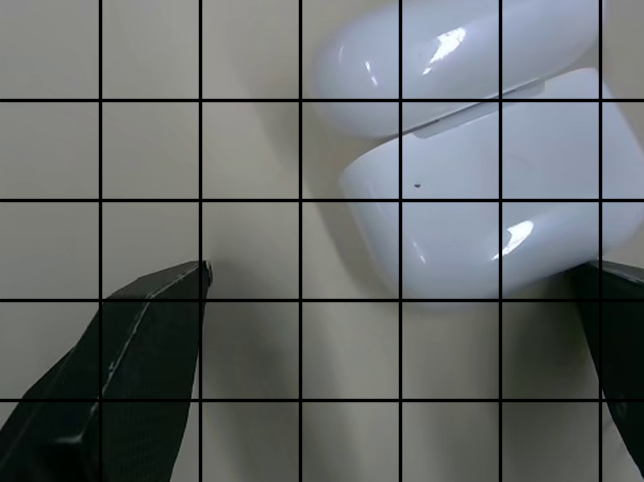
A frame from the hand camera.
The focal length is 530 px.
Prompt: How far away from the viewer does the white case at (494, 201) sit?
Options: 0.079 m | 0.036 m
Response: 0.079 m

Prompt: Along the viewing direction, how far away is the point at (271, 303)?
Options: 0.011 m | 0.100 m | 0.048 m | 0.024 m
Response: 0.100 m

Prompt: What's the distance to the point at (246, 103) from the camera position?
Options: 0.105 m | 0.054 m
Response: 0.105 m

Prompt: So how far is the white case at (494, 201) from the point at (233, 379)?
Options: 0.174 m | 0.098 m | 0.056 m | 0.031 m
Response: 0.056 m

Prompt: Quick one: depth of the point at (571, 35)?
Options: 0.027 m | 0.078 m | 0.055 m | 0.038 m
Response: 0.078 m

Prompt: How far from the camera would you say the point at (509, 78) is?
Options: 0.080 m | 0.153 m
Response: 0.080 m

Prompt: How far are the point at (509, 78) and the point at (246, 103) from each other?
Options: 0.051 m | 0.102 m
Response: 0.051 m

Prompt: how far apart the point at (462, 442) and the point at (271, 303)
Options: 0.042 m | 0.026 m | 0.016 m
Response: 0.042 m

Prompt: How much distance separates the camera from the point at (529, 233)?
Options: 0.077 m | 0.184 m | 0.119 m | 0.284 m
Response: 0.077 m

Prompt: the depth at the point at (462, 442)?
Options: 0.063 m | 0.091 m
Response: 0.091 m

